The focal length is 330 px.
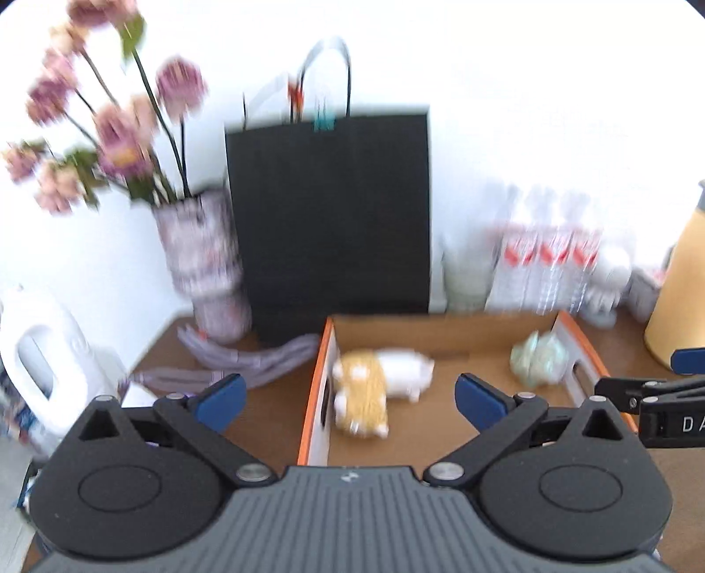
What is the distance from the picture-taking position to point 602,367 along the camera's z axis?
0.956ft

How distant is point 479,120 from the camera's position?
40.5cm

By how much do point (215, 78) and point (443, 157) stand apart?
375 mm

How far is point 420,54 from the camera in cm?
36.6

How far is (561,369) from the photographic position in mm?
343

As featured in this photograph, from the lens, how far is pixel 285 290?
44.9cm

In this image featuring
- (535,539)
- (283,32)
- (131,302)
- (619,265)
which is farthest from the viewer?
(131,302)

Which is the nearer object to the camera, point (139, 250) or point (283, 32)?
point (283, 32)

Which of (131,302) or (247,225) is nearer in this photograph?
(247,225)

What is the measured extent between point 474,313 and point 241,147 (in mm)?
365

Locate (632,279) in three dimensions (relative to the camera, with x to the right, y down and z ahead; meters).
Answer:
(0.562, -0.031, 0.480)

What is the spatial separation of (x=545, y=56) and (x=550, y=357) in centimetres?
43.9

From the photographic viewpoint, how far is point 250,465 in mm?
61

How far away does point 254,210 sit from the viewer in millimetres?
400

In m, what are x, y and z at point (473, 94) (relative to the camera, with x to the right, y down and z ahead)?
(0.174, -0.287, 0.386)

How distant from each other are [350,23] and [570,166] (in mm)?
401

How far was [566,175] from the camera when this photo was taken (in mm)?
420

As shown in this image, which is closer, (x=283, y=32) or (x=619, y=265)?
(x=283, y=32)

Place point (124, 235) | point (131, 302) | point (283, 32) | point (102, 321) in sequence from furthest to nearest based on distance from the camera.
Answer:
point (102, 321) → point (131, 302) → point (124, 235) → point (283, 32)

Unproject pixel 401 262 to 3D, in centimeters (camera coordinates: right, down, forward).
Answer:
(6.2, -4.1, 40.7)

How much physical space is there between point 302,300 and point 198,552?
0.42 meters

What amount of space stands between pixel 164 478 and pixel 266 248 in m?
0.39

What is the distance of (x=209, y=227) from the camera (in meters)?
0.42
